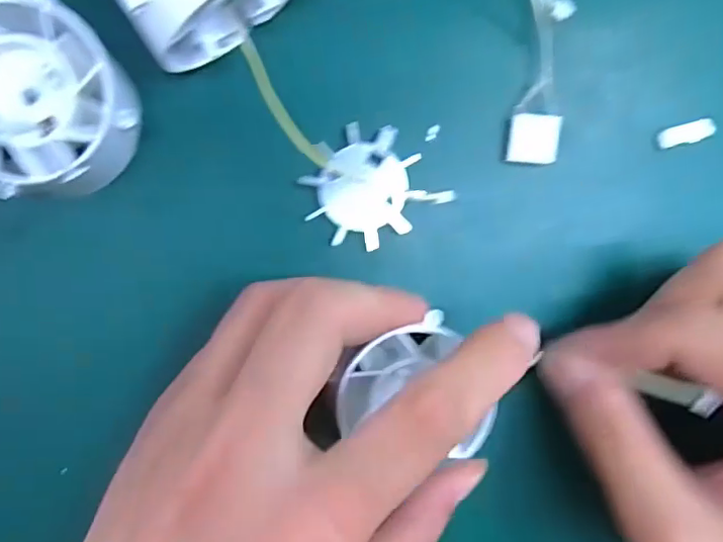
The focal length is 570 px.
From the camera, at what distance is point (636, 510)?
0.592 feet

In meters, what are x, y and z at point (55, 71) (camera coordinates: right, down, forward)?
(-0.084, -0.054, 0.153)

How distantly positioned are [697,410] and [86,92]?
0.668 ft

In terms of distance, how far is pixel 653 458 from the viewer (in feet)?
0.602

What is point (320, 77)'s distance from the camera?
215mm

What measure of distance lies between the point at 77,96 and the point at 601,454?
0.194 metres

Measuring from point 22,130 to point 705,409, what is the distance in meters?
0.216

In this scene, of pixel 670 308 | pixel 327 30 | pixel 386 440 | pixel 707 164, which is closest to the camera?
pixel 386 440

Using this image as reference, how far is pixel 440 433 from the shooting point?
5.64 inches

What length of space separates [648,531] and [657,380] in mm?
46

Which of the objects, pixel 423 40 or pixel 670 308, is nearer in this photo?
pixel 670 308

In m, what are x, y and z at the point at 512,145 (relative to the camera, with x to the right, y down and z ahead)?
(0.051, -0.042, 0.211)

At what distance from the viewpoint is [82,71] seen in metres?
0.158

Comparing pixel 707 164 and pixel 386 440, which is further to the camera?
pixel 707 164

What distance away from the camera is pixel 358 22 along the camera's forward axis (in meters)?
0.213

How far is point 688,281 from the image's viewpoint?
0.634 ft

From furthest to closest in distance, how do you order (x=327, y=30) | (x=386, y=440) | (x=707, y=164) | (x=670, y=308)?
(x=707, y=164) > (x=327, y=30) > (x=670, y=308) > (x=386, y=440)

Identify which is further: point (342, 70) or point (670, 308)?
point (342, 70)

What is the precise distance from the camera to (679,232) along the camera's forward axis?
248mm

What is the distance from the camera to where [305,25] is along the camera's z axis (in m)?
0.208

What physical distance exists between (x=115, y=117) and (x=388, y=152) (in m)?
0.089

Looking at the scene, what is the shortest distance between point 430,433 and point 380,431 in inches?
0.49

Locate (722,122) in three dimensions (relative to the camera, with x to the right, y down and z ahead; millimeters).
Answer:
(139, -56, 250)
